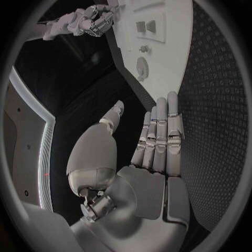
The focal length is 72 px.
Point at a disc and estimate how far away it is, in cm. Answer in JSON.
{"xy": [142, 68], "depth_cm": 19.0}
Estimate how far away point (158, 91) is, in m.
0.192
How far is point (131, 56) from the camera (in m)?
0.239
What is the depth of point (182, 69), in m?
0.089
